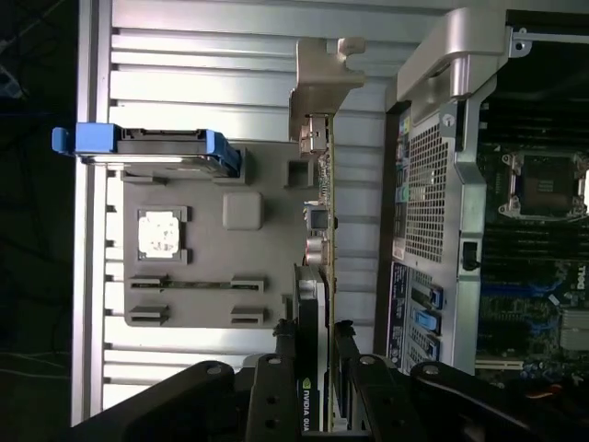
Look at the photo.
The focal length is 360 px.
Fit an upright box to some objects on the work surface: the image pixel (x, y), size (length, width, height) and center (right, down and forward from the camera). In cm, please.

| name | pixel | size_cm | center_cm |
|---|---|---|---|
| silver computer case | [440, 92] | [29.4, 5.0, 16.7] | [11.5, 0.3, 33.0] |

